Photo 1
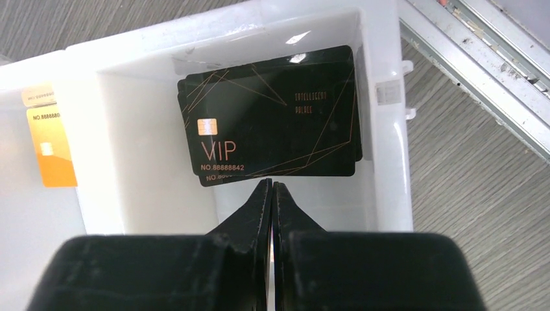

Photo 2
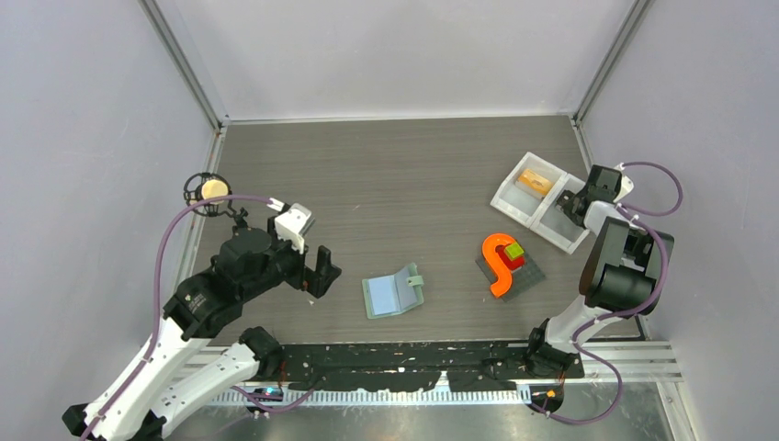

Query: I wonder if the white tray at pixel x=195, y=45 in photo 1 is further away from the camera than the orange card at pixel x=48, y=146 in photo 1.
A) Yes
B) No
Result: B
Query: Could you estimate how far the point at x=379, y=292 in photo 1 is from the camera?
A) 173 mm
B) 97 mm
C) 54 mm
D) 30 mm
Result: D
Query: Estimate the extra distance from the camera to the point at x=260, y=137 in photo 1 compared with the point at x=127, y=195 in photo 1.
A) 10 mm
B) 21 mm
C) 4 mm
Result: B
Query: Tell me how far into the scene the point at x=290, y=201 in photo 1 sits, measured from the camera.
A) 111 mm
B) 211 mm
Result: A
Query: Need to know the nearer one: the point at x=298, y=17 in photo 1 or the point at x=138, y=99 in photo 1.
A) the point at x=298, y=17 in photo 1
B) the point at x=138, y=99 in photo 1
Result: A
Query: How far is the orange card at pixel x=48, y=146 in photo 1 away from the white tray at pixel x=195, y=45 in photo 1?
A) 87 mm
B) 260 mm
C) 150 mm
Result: C
